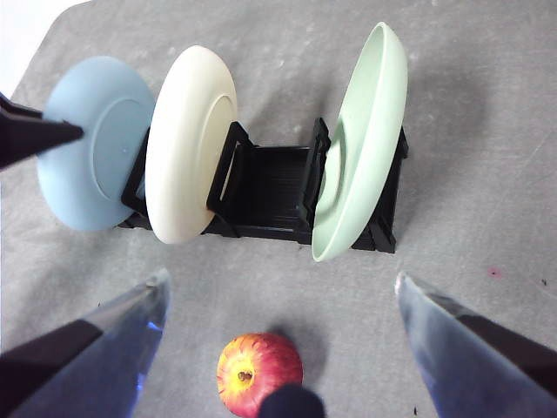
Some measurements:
whats the distance gripper tips -> the red apple at pixel (258, 373)
[centimeters] -> 21.8 centimeters in a straight line.
